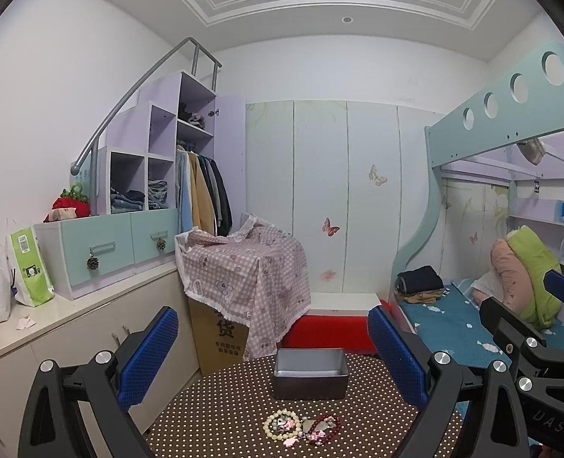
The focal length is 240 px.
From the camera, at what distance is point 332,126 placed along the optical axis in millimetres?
1639

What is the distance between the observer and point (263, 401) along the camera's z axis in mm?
376

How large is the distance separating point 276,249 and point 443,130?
132.7 centimetres

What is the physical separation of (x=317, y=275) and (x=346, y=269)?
0.758ft

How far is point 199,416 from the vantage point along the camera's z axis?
31.6 cm

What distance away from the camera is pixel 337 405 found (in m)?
0.355

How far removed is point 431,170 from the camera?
1.487m

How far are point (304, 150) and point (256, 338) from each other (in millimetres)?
1331

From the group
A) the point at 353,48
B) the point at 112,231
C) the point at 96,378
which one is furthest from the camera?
the point at 353,48

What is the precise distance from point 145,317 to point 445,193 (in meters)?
2.074

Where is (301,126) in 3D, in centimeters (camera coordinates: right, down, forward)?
(15.0, -78.1, 168.6)

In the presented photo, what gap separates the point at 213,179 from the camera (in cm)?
157.0

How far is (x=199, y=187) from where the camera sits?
138.3cm

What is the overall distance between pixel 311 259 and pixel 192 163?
1.088m

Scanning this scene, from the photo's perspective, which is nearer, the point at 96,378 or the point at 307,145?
the point at 96,378

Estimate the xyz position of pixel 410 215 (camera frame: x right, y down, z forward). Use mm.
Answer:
(963, -109, 1587)

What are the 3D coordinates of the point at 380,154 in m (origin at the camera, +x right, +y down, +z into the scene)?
(0.726, -0.553, 1.590)

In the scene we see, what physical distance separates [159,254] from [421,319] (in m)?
1.520

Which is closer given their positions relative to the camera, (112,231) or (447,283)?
(112,231)

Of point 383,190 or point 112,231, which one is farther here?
point 383,190

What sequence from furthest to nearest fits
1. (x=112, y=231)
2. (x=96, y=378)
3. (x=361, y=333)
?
(x=361, y=333), (x=112, y=231), (x=96, y=378)

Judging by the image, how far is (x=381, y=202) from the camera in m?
1.629

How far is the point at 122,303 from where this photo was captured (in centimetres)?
74.7
